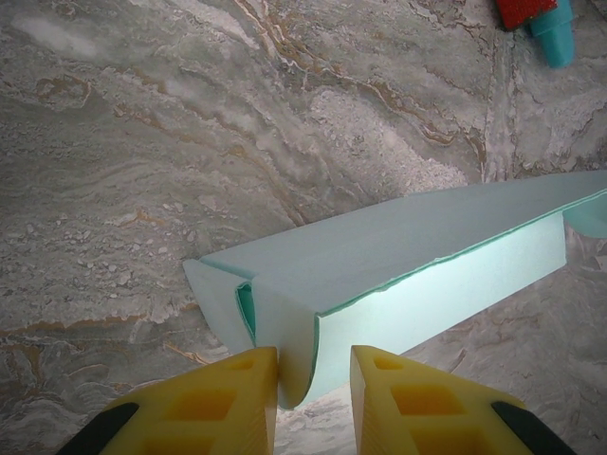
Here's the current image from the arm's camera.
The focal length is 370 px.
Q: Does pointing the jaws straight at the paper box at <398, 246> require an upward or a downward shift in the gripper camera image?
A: up
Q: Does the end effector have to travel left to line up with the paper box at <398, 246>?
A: No
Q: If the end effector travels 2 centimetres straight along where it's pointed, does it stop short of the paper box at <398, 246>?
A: Yes
